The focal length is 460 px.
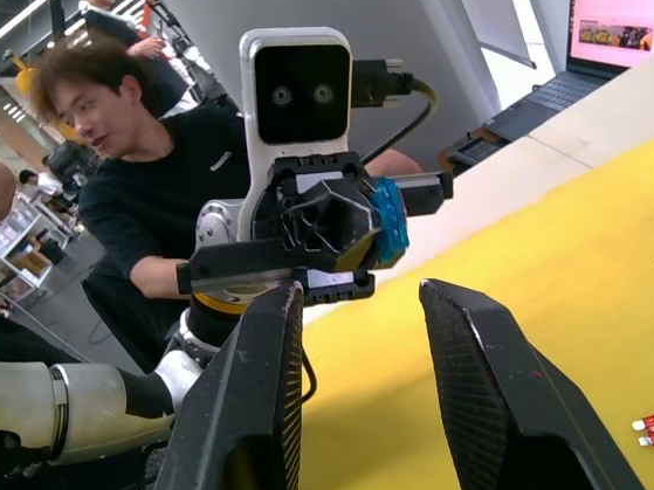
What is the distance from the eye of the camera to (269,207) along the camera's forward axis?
20.2 centimetres

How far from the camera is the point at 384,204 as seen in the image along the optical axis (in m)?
0.125

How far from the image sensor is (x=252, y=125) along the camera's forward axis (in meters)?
0.203

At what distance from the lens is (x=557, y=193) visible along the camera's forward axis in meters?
0.497

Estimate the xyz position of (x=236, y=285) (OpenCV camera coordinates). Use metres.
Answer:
(-0.035, 0.016, 0.179)

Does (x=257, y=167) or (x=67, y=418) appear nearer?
(x=257, y=167)

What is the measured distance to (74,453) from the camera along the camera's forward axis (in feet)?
1.012

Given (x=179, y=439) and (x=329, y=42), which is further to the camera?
(x=329, y=42)

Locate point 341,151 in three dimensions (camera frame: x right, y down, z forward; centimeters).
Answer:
(0.7, -4.4, 21.5)

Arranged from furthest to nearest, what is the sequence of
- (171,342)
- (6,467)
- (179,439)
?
(171,342) → (6,467) → (179,439)

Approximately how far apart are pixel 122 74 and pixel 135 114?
77 mm

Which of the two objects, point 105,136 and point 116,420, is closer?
point 116,420

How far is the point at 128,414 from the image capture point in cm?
33.3

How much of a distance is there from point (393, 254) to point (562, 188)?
1.487 ft

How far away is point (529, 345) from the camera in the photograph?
7.0 centimetres

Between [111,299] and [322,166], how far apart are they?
1.013 metres

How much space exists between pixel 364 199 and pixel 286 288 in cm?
4.8

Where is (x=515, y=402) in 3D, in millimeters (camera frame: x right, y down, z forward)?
(25, 21, 61)

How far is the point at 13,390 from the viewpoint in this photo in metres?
0.286

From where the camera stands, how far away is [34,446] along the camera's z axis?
0.946 ft

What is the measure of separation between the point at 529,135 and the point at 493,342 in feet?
2.083

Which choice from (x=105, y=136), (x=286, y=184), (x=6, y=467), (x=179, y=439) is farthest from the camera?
(x=105, y=136)
